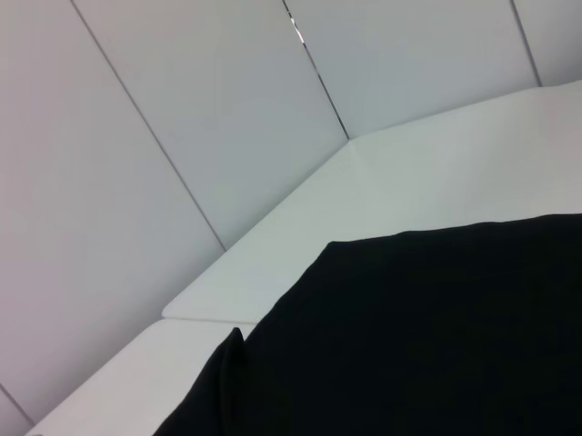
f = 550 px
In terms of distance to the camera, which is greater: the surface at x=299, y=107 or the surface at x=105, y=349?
the surface at x=299, y=107
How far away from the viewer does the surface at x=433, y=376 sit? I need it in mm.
roughly 433 millimeters
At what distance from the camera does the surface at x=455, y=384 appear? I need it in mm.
roughly 414 millimeters
